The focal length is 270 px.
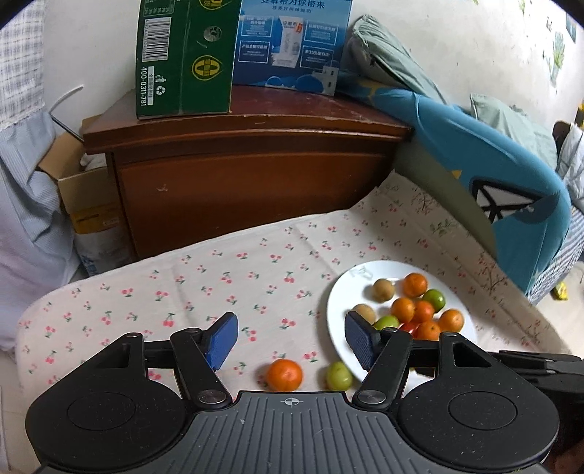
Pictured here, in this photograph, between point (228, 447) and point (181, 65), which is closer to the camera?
point (228, 447)

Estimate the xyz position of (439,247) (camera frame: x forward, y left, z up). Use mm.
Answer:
(382, -228, 7)

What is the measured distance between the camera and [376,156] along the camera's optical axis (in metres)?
0.435

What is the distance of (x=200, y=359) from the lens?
0.080m

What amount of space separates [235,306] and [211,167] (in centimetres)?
18.5

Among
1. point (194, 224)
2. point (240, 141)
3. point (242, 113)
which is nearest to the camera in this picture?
point (242, 113)

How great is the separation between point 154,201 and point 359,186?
1.113 feet

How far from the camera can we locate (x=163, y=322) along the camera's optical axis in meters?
0.263

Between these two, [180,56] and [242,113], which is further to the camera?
[242,113]

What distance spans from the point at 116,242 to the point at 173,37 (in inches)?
16.70

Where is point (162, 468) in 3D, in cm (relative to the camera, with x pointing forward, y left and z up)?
(3.5, 2.4, -4.1)

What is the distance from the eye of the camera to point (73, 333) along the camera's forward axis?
22.1 cm

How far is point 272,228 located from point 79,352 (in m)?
0.309

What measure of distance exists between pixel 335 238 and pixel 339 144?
146 mm

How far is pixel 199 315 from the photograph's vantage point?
0.278m

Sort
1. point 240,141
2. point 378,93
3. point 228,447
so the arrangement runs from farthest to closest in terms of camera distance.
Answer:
point 378,93, point 240,141, point 228,447

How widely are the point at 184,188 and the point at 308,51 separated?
0.385 metres

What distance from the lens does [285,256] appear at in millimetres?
366

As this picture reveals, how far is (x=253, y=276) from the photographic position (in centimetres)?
33.2

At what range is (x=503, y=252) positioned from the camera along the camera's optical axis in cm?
29.0

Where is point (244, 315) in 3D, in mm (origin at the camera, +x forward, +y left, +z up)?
(290, 53, -70)

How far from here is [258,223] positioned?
17.42 inches

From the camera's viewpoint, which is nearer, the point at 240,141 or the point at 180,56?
the point at 180,56
